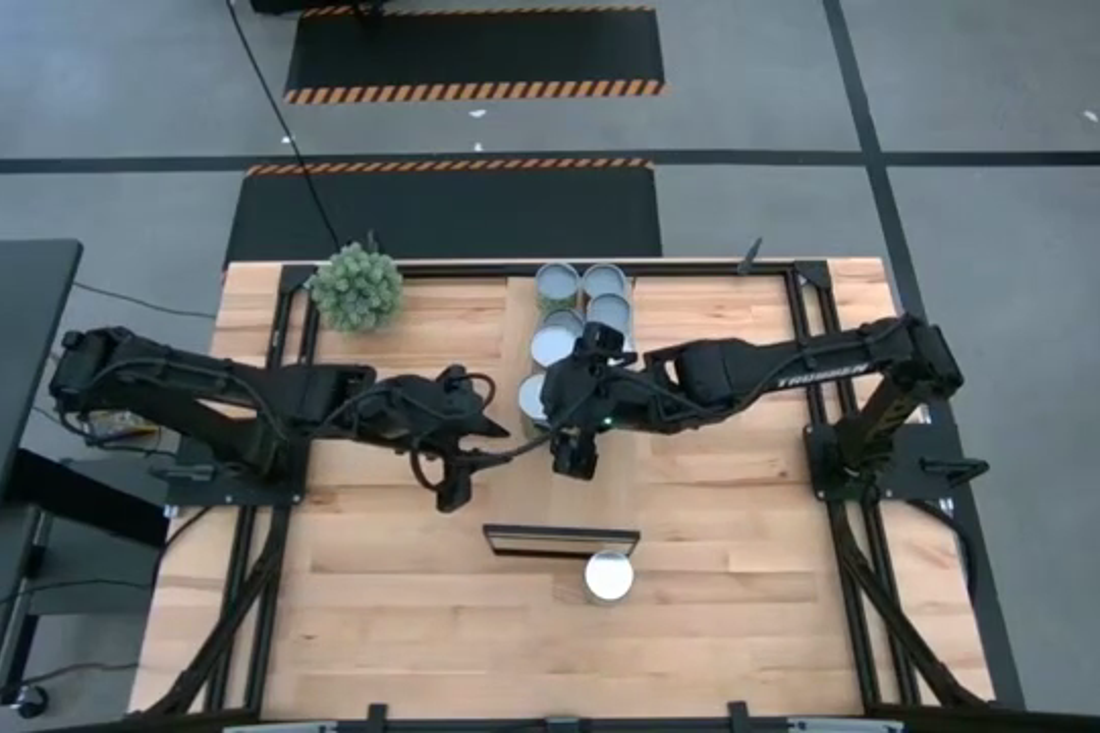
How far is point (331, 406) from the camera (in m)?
0.695
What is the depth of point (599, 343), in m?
0.750
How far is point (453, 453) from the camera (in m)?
0.786
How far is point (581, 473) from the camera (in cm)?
73.5
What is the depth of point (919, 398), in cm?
67.1
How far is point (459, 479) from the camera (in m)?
0.743
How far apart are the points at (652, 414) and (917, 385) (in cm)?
27.0
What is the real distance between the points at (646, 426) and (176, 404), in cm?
57.2
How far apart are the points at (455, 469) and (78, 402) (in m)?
0.403
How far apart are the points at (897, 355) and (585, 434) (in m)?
0.330
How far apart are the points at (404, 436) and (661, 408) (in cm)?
30.0
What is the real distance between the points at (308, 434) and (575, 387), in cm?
29.9
